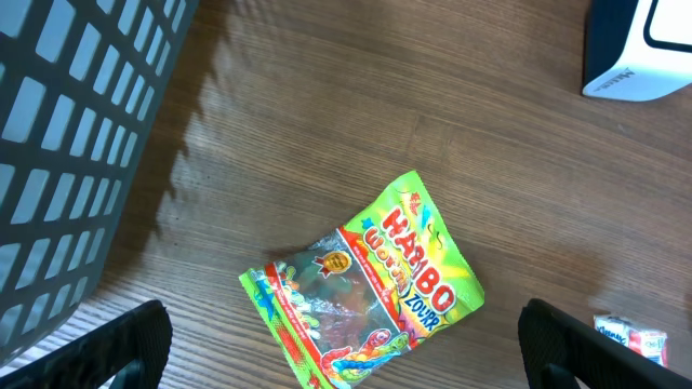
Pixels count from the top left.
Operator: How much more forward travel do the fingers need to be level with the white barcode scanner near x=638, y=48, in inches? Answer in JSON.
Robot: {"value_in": 10.0}
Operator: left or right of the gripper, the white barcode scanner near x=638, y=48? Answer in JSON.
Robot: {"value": "right"}
